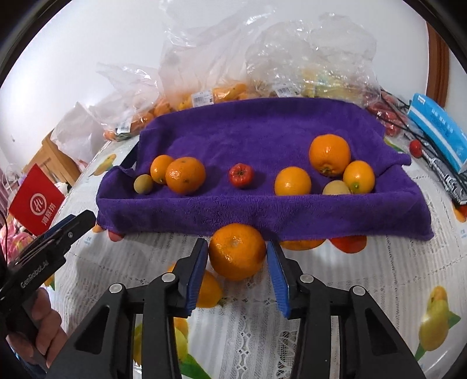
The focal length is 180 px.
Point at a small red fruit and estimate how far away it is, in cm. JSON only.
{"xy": [241, 175], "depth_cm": 16.6}
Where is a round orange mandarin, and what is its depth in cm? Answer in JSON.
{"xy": [237, 251], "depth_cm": 10.9}
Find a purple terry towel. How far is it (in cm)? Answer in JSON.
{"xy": [263, 210], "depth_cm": 12.5}
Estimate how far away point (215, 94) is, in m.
0.309
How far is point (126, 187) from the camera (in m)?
0.201
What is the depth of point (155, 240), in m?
0.164
